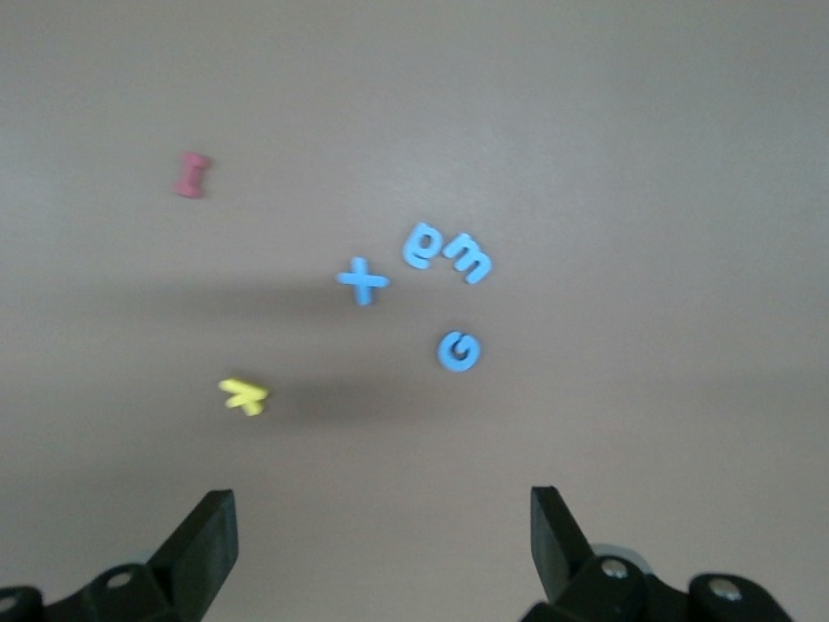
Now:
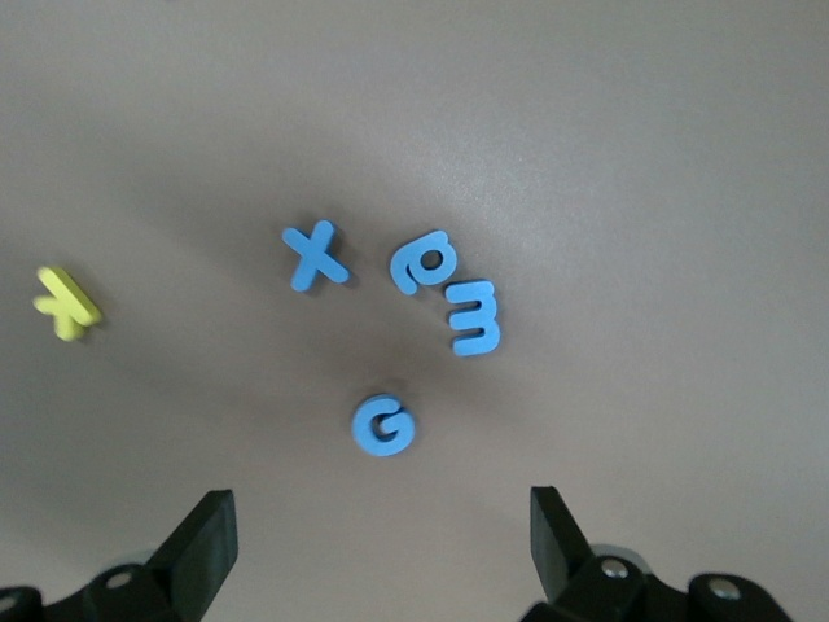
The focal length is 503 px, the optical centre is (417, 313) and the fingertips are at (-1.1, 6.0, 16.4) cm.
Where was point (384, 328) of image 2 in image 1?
[423, 295]
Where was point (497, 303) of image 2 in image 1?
[475, 242]
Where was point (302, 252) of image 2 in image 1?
[353, 282]
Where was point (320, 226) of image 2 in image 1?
[354, 262]
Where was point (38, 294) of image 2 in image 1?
[227, 398]
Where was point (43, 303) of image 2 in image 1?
[232, 402]
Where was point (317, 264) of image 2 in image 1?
[366, 283]
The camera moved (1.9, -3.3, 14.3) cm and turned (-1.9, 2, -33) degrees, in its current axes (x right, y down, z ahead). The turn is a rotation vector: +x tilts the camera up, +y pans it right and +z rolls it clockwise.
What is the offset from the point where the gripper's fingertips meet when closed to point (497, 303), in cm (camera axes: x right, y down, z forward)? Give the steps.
Match in image 1: (475, 242)
Lens distortion: small
With the camera's turn undone = (475, 242) rotated by (1.9, -2, 33) degrees = (492, 264)
Disparity in y = 264 - 303 = -39 px
Pixels from centre = 264 - 313 = -49 px
Depth = (focal length * move down - pixels from centre * move ahead) / disparity = (503 * (-3.3) - (-49) * 14.3) / (-39) = (-1659.9 - (-700.7)) / (-39) = -959.2 / (-39) = 24.6 cm
Right of the camera = (x - centre x) * depth / focal length = (497 - 417) * 24.6 / 503 = 3.9 cm
Down from the camera = (y - centre y) * depth / focal length = (303 - 313) * 24.6 / 503 = -0.5 cm
Offset = (right, down, depth) - fingertips = (3.9, -0.5, 24.6) - (-1.1, 6.0, 16.4) = (5.0, -6.5, 8.2) cm
If I closed now, would that point be between the fingertips? no
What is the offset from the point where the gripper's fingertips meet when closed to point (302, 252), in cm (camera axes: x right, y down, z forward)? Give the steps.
Match in image 1: (353, 282)
Lens distortion: small
With the camera's turn undone = (353, 282) rotated by (1.9, -2, 33) degrees = (368, 231)
Disparity in x = 368 - 302 = 66 px
Pixels from centre = 368 - 417 = -49 px
Depth = (focal length * move right - pixels from centre * move ahead) / disparity = (503 * 1.9 - (-49) * 14.3) / 66 = (955.7 - (-700.7)) / 66 = 1656.4 / 66 = 25.1 cm
Right of the camera = (x - centre x) * depth / focal length = (302 - 417) * 25.1 / 503 = -5.7 cm
Down from the camera = (y - centre y) * depth / focal length = (252 - 313) * 25.1 / 503 = -3.0 cm
Offset = (right, down, depth) - fingertips = (-5.7, -3.0, 25.1) - (-1.1, 6.0, 16.4) = (-4.6, -9.0, 8.7) cm
If I closed now, would that point be between the fingertips? no
